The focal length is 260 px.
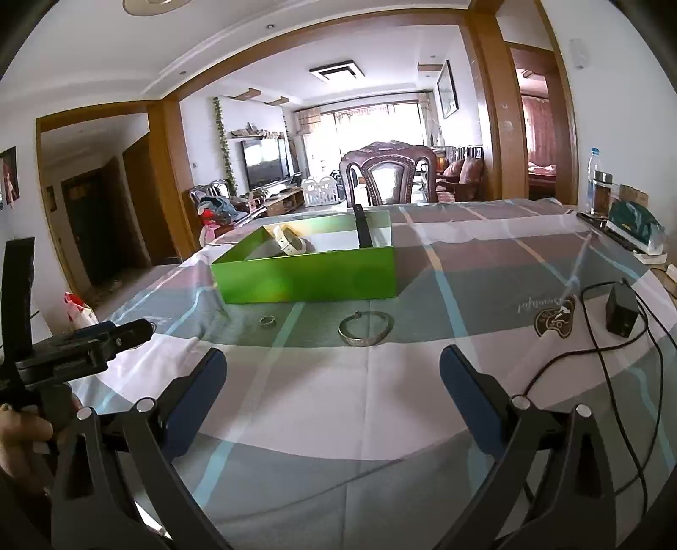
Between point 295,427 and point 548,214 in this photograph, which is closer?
point 295,427

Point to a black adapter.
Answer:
(621, 315)

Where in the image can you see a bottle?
[593, 180]

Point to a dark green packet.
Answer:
[633,226]

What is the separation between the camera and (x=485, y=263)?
38.3 centimetres

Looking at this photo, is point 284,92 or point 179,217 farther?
point 284,92

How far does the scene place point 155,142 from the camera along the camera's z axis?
2493 mm

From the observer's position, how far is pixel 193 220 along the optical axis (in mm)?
3083

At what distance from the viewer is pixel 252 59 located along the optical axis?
2.010 metres

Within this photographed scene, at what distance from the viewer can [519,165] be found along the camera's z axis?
1.696 m

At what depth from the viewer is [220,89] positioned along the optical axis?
302.9 centimetres

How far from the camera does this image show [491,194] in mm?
2035

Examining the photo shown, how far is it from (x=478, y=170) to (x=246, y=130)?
3.911 metres

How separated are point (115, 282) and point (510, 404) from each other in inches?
186.53

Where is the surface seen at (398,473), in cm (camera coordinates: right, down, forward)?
(4.4, 13.7, 13.8)

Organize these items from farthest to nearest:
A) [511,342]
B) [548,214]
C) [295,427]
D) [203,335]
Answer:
1. [548,214]
2. [203,335]
3. [511,342]
4. [295,427]

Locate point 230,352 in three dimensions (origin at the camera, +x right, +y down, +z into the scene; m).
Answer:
(-0.128, 0.094, 0.290)

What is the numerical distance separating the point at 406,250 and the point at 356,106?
19.524 ft

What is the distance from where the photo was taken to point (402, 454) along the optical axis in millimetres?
153

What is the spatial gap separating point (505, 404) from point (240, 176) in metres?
4.664
